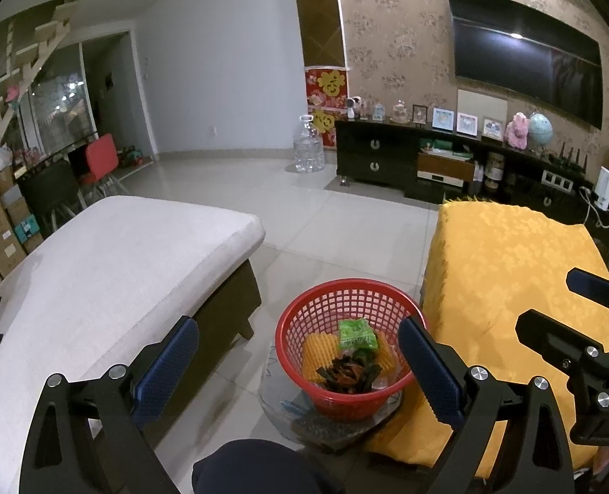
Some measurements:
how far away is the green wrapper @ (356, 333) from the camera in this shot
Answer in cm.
approx. 37.3 cm

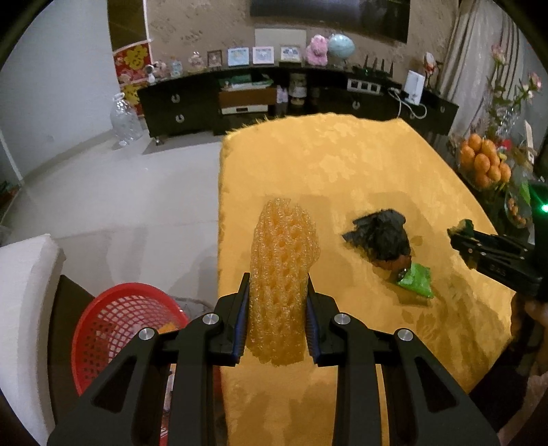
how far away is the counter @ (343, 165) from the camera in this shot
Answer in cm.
approx. 38.5 cm

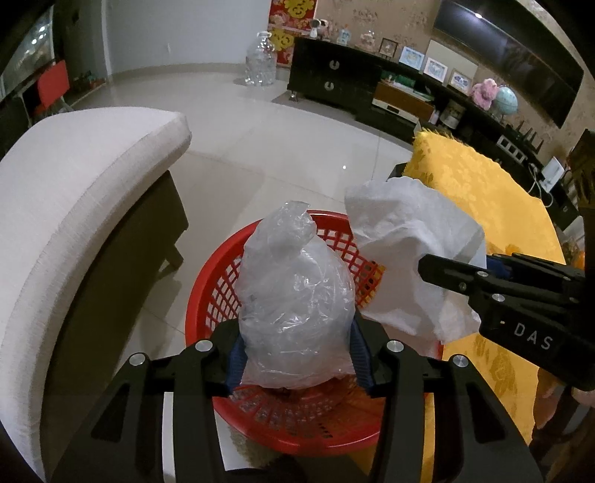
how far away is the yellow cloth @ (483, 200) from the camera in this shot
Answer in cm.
approx. 32.2 cm

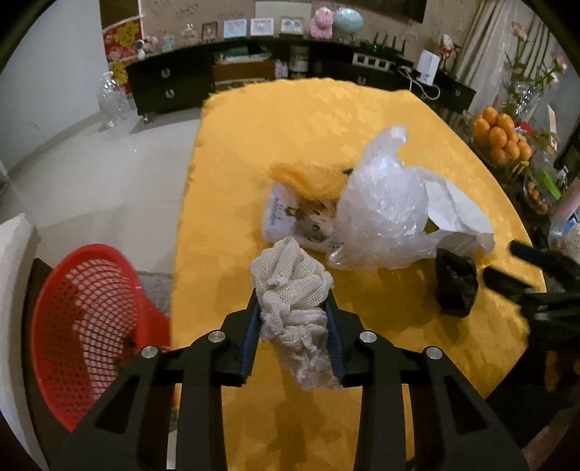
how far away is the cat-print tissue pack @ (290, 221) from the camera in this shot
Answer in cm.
approx. 18.1 cm

